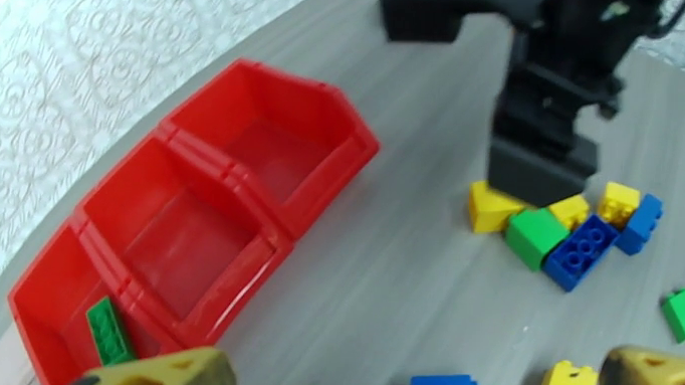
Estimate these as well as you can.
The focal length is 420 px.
* **finger-to-red containers seen at (263,226) gap (m):** 0.240
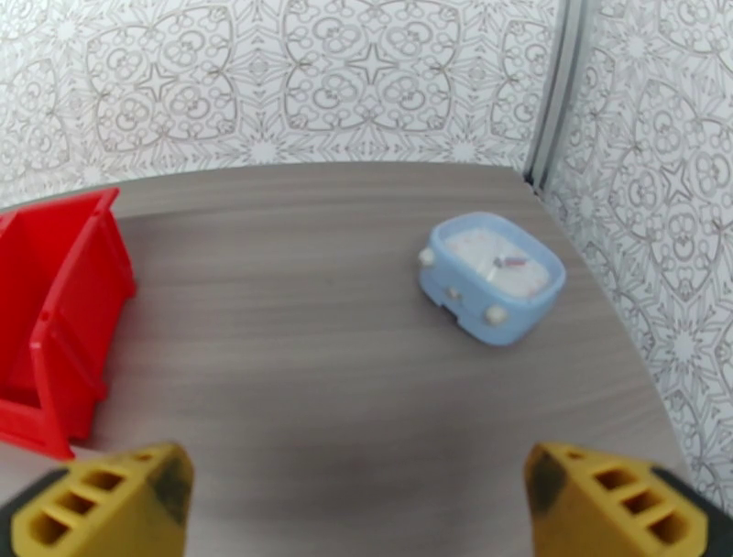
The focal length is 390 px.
* **finger-to-small pale blue box seen at (493,274) gap (m):** 0.170
